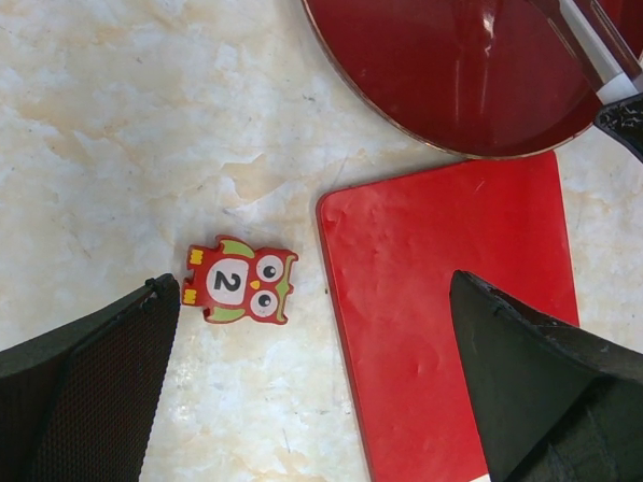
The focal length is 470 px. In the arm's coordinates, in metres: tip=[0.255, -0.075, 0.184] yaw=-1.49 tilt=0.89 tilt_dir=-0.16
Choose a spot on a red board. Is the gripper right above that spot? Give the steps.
Red board: pixel (470, 215)
Where the gripper would land: (246, 249)
Gap right in the image ≈ 0.170 m
Gap up in the image ≈ 0.022 m
Image right, in the arm's axes = (cos(yaw), sin(yaw)) = (cos(-1.49), sin(-1.49)) = (0.081, -0.997)
Image up, in the arm's axes = (-sin(yaw), cos(yaw)) = (0.997, 0.081)
Move = gap right * image right + gap up * image up = 0.170 * (0.081, -0.997) + 0.022 * (0.997, 0.081) = (0.036, -0.168) m
New position = tip + move = (0.255, -0.075) + (0.036, -0.168) = (0.291, -0.243) m
Distance to move = sqrt(0.036^2 + (-0.168)^2) = 0.172 m
Lined up (within 0.02 m)? 0.172 >= 0.02, so no
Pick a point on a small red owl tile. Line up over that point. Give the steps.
Small red owl tile: pixel (238, 285)
Where the gripper would land: (246, 249)
Gap right in the image ≈ -0.005 m
Gap up in the image ≈ -0.023 m
Image right, in the arm's axes = (cos(yaw), sin(yaw)) = (cos(-1.49), sin(-1.49)) = (0.081, -0.997)
Image up, in the arm's axes = (-sin(yaw), cos(yaw)) = (0.997, 0.081)
Move = gap right * image right + gap up * image up = -0.005 * (0.081, -0.997) + (-0.023) * (0.997, 0.081) = (-0.023, 0.003) m
New position = tip + move = (0.255, -0.075) + (-0.023, 0.003) = (0.232, -0.072) m
Distance to move = sqrt((-0.023)^2 + 0.003^2) = 0.023 m
Lined up already (within 0.02 m)? 0.023 >= 0.02, so no
